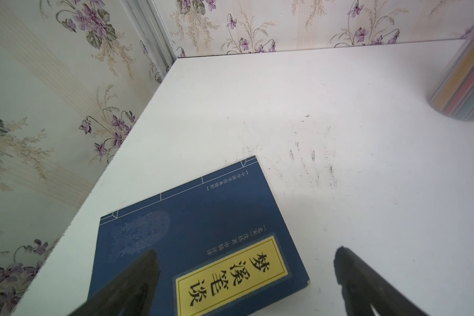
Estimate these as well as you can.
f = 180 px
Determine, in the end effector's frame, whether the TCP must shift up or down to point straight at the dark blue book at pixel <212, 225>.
It's down in the gripper's frame.
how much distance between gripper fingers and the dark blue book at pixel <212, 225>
Looks like 9.0 cm.
